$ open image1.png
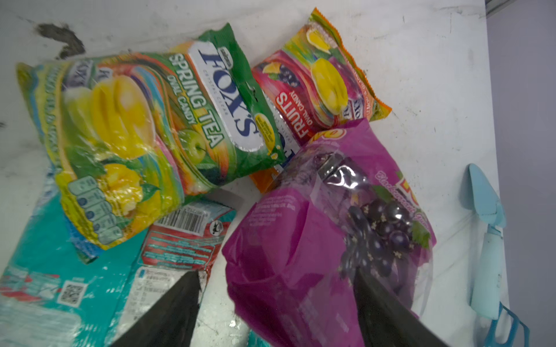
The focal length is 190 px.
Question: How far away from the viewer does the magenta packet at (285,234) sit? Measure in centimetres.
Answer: The magenta packet at (285,234) sits about 10.3 cm away.

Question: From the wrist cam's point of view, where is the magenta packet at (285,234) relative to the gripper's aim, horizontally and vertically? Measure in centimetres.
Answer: I'd say 0.5 cm to the right and 1.3 cm up.

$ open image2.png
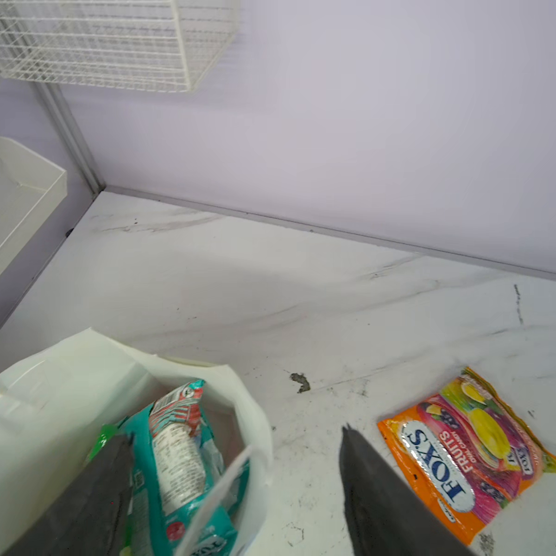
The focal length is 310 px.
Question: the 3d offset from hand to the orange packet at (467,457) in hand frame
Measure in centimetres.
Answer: Looks like 28.1 cm to the right, 26.7 cm down and 18.2 cm forward.

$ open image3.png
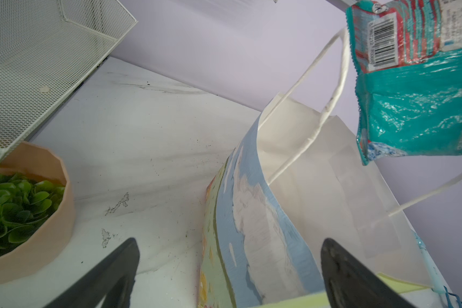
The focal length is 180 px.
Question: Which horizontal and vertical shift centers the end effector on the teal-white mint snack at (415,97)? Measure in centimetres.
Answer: That's 12.9 cm to the right and 5.8 cm up.

